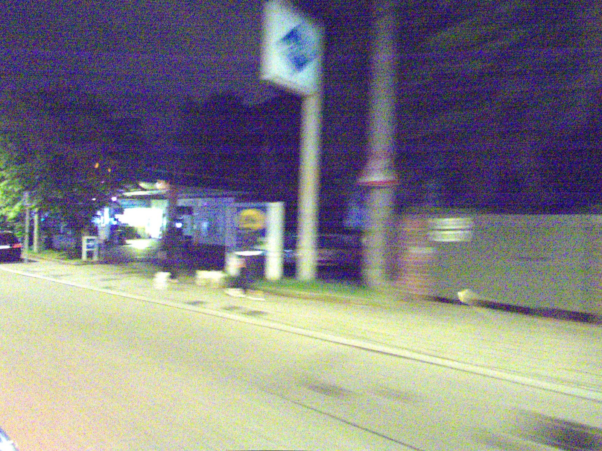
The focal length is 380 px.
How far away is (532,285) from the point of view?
20.0ft

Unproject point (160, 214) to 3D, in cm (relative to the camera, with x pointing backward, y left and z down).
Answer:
(-4483, 1732, -131)

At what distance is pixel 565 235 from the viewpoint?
19.0ft

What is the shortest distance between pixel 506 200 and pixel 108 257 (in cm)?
2165

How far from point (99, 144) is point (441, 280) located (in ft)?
54.4

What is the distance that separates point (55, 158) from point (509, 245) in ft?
57.1

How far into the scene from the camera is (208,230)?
31.8 metres

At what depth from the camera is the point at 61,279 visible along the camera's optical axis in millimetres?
11458

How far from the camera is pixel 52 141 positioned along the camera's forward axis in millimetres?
15576

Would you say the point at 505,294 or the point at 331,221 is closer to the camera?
the point at 505,294

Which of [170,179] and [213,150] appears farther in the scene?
[213,150]

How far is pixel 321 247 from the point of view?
15.4 m

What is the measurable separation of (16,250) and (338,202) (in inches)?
826

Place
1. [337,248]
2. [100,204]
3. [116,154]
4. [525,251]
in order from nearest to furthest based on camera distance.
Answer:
[525,251] < [337,248] < [100,204] < [116,154]

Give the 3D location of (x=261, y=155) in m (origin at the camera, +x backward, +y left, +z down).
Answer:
(-42.27, 4.56, -7.67)

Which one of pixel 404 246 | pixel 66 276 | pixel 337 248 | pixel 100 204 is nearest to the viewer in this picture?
pixel 404 246

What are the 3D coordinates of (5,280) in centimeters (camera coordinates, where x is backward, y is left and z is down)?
(-1156, 965, 175)

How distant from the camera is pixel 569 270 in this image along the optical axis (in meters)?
5.76

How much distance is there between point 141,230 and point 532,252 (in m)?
38.2

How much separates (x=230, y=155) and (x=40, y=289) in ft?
97.4

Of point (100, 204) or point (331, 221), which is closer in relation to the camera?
point (100, 204)

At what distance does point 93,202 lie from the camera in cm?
1848

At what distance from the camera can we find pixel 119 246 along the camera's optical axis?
101 feet
